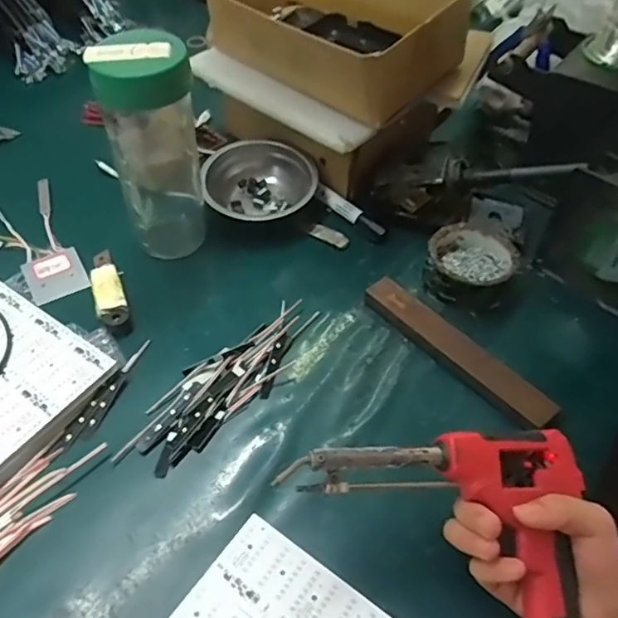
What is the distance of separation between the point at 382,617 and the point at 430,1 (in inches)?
23.04

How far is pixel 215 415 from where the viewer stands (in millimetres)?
460

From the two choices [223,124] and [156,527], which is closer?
[156,527]

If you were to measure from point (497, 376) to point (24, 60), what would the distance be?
2.643 feet

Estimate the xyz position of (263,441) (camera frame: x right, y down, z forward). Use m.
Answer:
(-0.038, 0.110, 0.453)

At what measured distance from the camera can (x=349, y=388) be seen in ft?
1.604

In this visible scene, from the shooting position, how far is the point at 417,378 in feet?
1.645

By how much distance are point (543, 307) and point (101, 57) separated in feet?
1.540

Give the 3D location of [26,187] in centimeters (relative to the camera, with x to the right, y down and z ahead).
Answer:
(-33.6, -14.3, 64.6)

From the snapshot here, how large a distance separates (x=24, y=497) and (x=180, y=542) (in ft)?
0.410

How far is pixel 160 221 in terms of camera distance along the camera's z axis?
2.051 ft

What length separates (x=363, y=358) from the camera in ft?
1.678

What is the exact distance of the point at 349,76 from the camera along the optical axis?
550 millimetres

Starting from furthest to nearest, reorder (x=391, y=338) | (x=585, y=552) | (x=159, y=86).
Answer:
(x=391, y=338) → (x=159, y=86) → (x=585, y=552)

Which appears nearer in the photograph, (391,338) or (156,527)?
(156,527)

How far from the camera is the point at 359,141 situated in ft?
1.918

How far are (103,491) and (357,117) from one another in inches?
16.77

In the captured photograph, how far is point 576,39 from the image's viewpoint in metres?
0.652

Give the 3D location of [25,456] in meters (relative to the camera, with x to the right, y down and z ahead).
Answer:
(-0.226, 0.118, 0.420)

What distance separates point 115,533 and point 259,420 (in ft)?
0.469

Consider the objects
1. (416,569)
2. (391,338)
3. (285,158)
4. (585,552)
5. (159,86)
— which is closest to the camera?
(585,552)

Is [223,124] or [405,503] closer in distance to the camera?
[405,503]

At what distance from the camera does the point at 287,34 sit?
1.859 ft
